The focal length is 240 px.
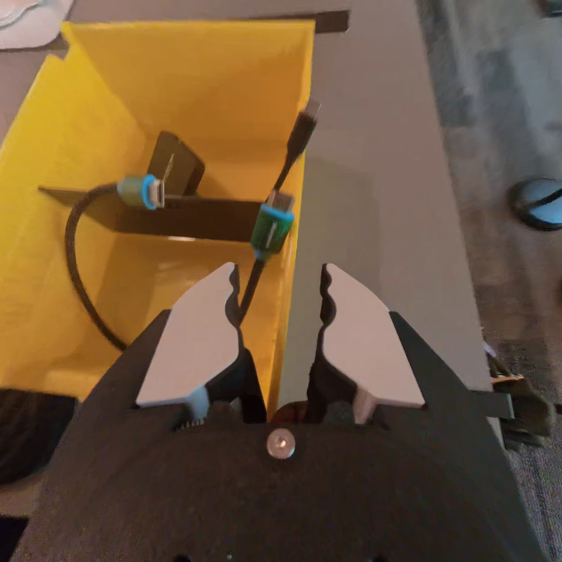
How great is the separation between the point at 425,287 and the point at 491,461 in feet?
0.647

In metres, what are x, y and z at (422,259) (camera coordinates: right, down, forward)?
(0.139, -0.021, 0.230)

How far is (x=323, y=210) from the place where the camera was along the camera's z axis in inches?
9.96

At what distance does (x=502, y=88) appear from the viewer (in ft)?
3.865

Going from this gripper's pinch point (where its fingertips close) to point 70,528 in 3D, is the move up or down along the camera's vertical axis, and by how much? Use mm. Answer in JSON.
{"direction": "down", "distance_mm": 49}

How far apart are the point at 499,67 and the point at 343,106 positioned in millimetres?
1655

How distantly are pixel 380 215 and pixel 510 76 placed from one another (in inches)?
67.54

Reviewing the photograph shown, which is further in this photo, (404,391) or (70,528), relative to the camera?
(404,391)

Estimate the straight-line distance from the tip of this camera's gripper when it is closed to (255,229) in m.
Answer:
0.027

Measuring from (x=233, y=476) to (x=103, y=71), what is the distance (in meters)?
0.336

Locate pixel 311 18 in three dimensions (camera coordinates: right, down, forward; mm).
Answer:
(45, -379, 341)

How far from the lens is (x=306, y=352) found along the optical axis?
21.4 cm

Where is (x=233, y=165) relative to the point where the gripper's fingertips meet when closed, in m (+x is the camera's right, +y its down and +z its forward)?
(-0.055, -0.126, 0.129)

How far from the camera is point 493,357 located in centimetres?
22.8

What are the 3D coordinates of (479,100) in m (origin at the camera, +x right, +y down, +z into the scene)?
(0.981, -0.896, 1.168)

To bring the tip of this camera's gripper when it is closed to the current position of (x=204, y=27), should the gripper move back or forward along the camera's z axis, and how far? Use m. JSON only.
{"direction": "forward", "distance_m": 0.045}

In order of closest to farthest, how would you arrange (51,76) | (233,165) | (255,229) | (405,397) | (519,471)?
(405,397), (255,229), (51,76), (233,165), (519,471)

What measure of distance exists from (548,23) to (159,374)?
2372mm

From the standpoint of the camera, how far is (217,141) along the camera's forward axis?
11.18 inches

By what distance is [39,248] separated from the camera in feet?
0.619

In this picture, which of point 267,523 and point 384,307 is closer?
point 267,523

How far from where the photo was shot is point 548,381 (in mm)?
820

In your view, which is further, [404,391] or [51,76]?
[51,76]

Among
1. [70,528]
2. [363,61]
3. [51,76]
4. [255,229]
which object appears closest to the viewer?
[70,528]

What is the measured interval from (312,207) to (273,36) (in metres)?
0.139

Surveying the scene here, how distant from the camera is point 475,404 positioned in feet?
0.202

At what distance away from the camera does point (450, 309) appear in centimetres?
21.5
